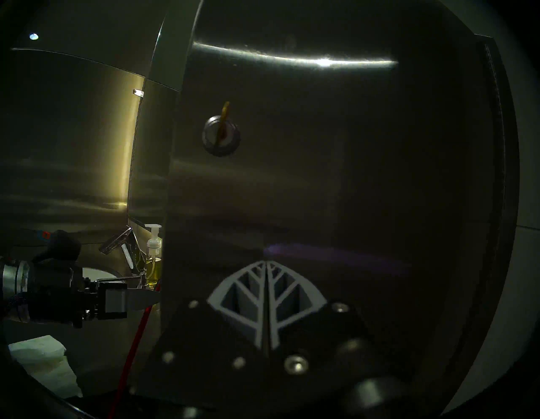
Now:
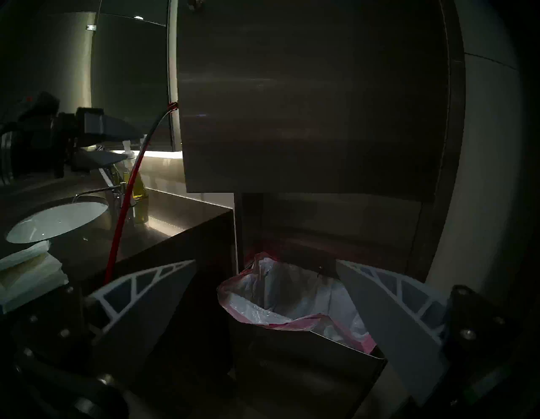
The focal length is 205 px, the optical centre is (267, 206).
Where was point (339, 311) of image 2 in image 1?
out of view
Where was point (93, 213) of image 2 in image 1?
hidden
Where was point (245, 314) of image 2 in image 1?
out of view
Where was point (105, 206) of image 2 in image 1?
hidden
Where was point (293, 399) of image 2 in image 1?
out of view
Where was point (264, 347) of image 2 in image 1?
out of view
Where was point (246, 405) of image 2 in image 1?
out of view
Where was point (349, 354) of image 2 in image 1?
out of view
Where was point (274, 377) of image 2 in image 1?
out of view
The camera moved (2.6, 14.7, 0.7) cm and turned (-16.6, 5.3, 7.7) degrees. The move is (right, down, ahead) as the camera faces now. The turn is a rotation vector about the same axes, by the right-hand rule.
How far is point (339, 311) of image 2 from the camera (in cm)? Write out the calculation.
Same point in image 1: out of view, so can't triangulate
Estimated depth ≈ 51.1 cm
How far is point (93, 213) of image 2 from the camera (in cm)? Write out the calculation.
Same point in image 1: hidden, so can't triangulate
Estimated depth ≈ 53.3 cm
